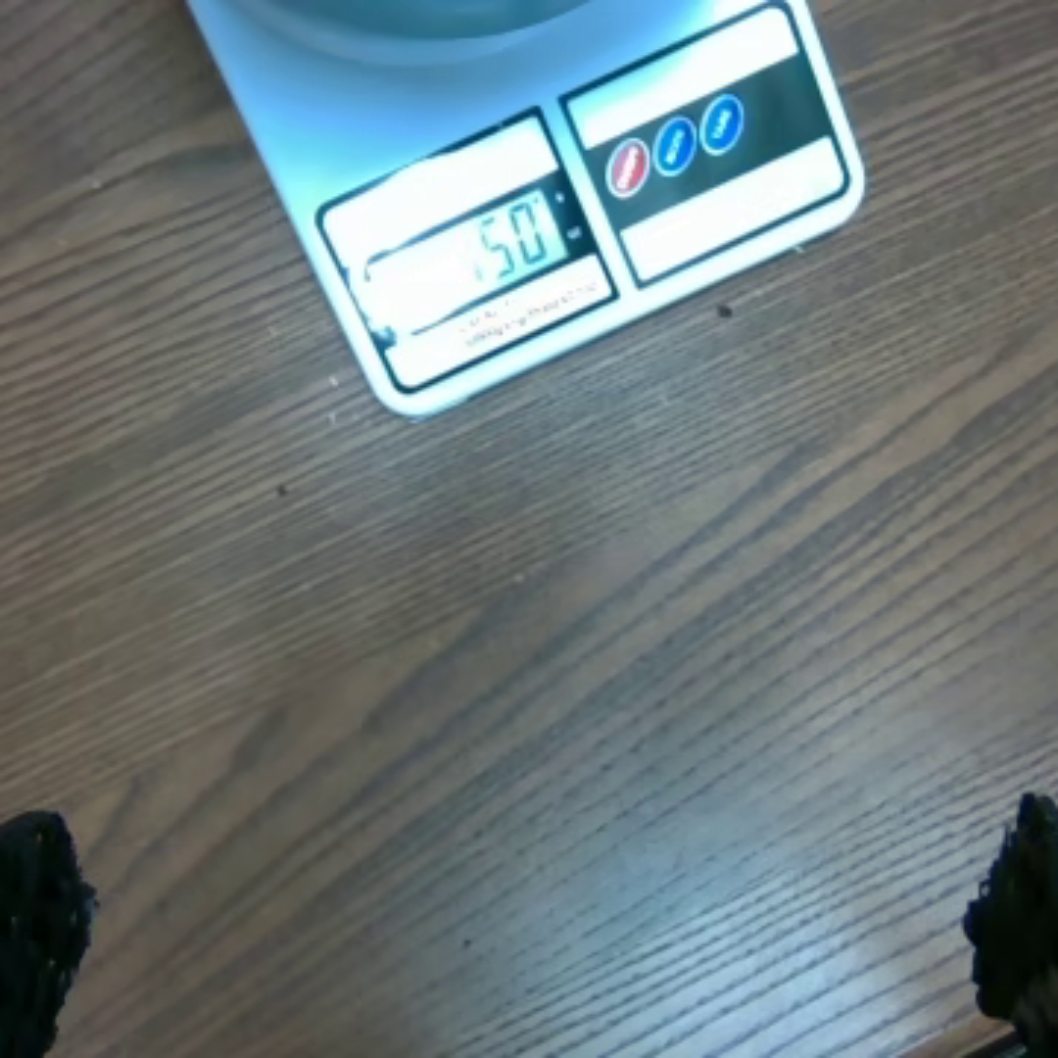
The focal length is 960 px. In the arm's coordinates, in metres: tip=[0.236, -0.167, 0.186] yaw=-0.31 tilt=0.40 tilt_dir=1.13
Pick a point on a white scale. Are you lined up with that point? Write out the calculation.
White scale: pixel (539, 174)
Spot straight below the gripper: (513, 604)
Offset right in the picture ≈ 0.005 m
Offset up in the picture ≈ 0.122 m
Picture right, in the arm's axes = (cos(yaw), sin(yaw)) = (cos(-0.31), sin(-0.31)) = (0.952, -0.305)
Picture up, in the arm's axes = (-sin(yaw), cos(yaw)) = (0.305, 0.952)
Move = offset right * picture right + offset up * picture up = 0.005 * (0.952, -0.305) + 0.122 * (0.305, 0.952) = (0.042, 0.115) m
New position = tip + move = (0.236, -0.167) + (0.042, 0.115) = (0.278, -0.052) m
Distance to move = sqrt(0.042^2 + 0.115^2) = 0.122 m
Lined up (within 0.02 m)? 0.122 >= 0.02, so no
